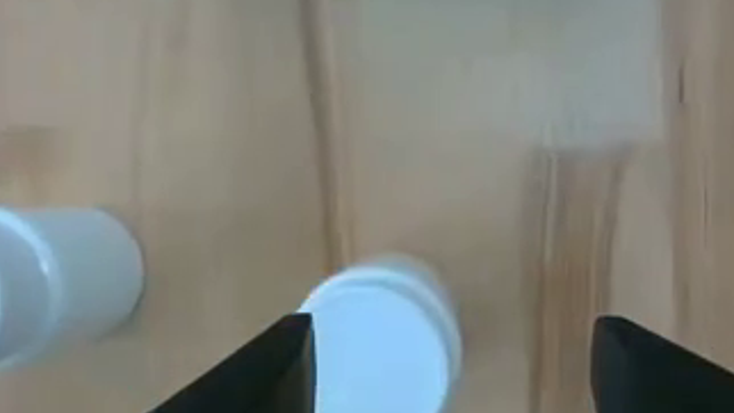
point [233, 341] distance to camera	25.5 cm.
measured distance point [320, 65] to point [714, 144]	13.2 cm.
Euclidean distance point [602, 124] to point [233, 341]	14.4 cm.
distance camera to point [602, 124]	23.9 cm.
